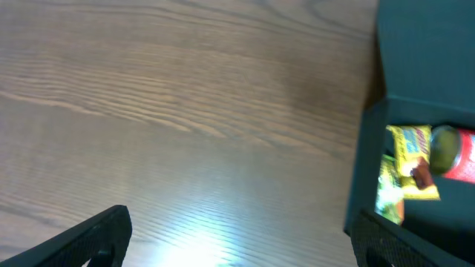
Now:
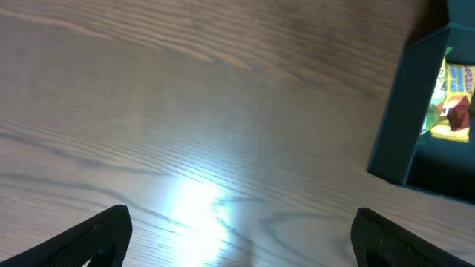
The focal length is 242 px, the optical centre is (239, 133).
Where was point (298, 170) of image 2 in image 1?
[276, 232]
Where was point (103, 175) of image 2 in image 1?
hidden
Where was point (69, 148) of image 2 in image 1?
[57, 218]
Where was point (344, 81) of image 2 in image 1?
[312, 144]
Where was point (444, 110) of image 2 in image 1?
[407, 171]
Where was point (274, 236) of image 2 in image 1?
out of view
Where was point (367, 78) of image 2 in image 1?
[333, 141]
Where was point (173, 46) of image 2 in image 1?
[157, 120]
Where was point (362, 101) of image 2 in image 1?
[331, 162]
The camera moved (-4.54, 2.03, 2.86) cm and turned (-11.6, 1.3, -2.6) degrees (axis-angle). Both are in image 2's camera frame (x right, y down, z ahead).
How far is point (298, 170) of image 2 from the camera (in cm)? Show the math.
Match in image 1: (276, 232)
Lens distortion: small
Corrected for the turn = (276, 232) rotated by (11.6, -1.3, 2.6) degrees = (265, 180)
Disparity in x = 265 − 298 = -33 px
Pixels from centre = 265 − 239 = 26 px
Depth = (focal length × move right − pixels from centre × move ahead) ÷ disparity = (242 × (-4.54) − 26 × 2.86) ÷ (-33) = (-1098.68 − 74.36) ÷ (-33) = -1173.04 ÷ (-33) = 35.5 cm
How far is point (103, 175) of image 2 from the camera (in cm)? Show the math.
Match in image 1: hidden, so can't triangulate
Estimated depth ≈ 37.8 cm
